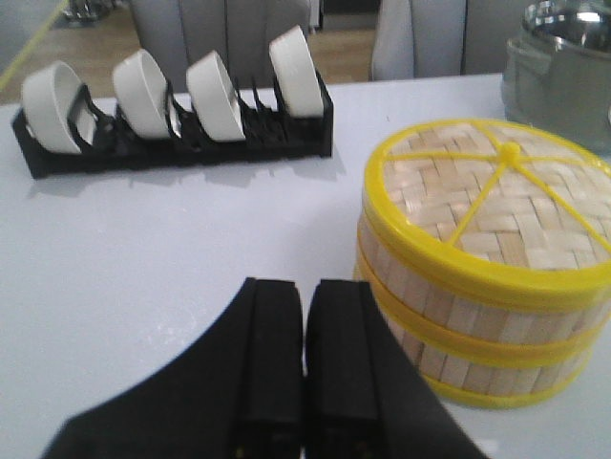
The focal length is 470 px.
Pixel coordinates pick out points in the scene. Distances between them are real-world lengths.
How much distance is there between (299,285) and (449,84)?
1.834ft

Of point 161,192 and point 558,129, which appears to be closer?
point 161,192

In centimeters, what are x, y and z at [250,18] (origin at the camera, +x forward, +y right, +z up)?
(135.4, -16.0, 54.5)

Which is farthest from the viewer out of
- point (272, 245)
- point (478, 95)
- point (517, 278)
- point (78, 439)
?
point (478, 95)

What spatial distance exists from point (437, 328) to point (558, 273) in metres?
0.09

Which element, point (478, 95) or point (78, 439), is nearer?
point (78, 439)

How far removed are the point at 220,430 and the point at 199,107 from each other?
1.863 feet

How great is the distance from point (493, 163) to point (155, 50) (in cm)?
119.1

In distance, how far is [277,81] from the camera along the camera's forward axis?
662 mm

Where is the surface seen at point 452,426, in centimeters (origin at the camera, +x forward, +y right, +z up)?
(7.1, 2.2, -3.3)

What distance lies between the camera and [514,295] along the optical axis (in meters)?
0.30

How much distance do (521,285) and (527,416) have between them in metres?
0.15

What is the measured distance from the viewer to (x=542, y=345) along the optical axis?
0.34 metres

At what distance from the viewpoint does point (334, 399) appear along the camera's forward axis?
7.6 centimetres

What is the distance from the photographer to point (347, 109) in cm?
78.5

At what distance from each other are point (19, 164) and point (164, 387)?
0.68 meters

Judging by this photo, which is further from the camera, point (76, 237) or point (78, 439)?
point (76, 237)

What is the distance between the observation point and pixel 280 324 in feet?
0.31

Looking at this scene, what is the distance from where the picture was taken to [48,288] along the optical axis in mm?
469

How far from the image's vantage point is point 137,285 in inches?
18.73

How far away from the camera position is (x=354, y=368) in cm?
8.3

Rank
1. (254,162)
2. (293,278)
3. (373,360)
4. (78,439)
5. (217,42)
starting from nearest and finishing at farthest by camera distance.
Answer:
1. (78,439)
2. (373,360)
3. (293,278)
4. (254,162)
5. (217,42)

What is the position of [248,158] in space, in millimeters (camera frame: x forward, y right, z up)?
(650, -80, 70)
